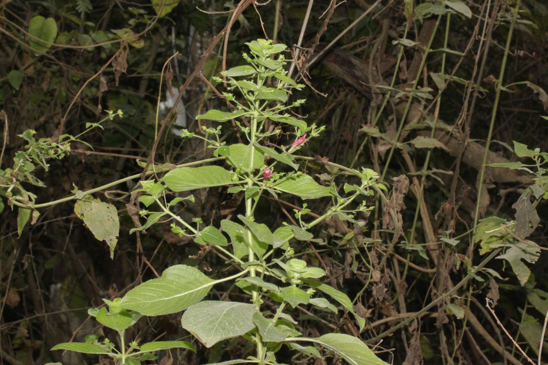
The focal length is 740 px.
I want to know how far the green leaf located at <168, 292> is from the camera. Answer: Looks like 618mm.
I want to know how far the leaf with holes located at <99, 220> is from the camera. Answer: Looks like 832mm.
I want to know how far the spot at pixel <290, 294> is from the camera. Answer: Looks like 593mm.
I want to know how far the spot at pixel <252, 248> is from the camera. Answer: Looks like 654mm.
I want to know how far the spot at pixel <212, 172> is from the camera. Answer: Looks like 662mm.
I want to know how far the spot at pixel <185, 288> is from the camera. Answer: Looks like 626mm.
